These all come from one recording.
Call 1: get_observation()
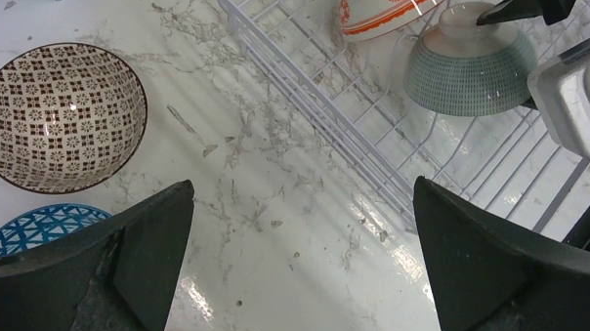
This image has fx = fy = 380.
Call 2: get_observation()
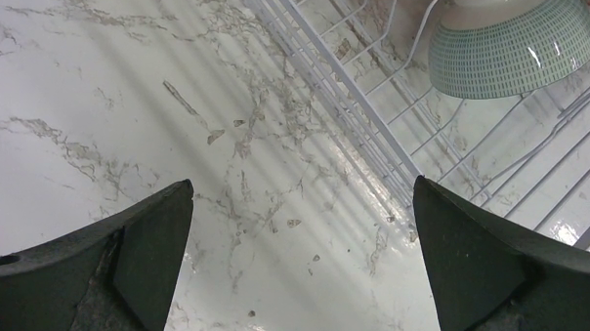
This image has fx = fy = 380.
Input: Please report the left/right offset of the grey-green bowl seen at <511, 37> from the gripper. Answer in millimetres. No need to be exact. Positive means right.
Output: +127
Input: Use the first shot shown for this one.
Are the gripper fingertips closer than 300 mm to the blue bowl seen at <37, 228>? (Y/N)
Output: Y
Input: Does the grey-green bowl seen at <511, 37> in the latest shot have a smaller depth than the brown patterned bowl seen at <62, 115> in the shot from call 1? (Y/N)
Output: Y
